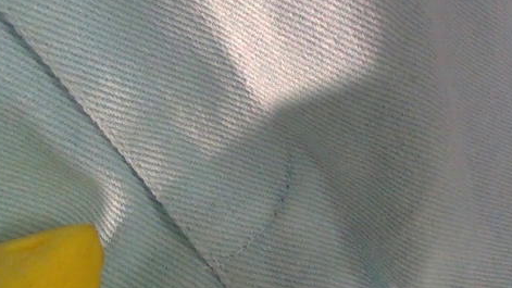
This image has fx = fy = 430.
Along the viewing direction, how far away is the cloth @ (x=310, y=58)?

4.2 in

